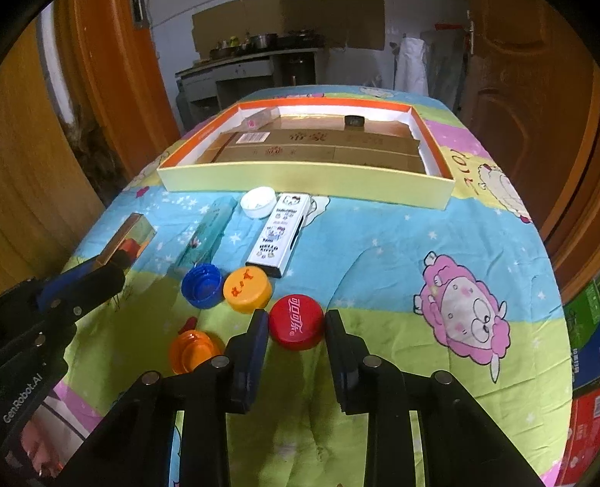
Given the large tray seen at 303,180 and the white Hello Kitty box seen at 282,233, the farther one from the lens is the large tray.
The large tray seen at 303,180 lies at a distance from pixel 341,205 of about 3.9 cm.
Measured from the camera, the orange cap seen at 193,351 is 12.1 cm away.
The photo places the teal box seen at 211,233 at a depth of 17.8 cm.
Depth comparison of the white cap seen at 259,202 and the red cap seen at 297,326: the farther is the white cap.
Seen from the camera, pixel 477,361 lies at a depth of 10.1 cm.
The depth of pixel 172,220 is 21.0 cm.
